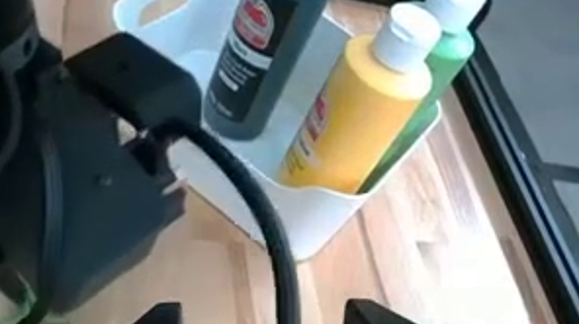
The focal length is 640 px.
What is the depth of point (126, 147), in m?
0.217
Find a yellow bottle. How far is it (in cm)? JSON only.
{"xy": [378, 86], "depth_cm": 30.8}
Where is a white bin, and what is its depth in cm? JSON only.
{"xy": [186, 34], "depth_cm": 47.3}
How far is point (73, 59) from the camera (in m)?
0.271
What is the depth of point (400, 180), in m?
0.494
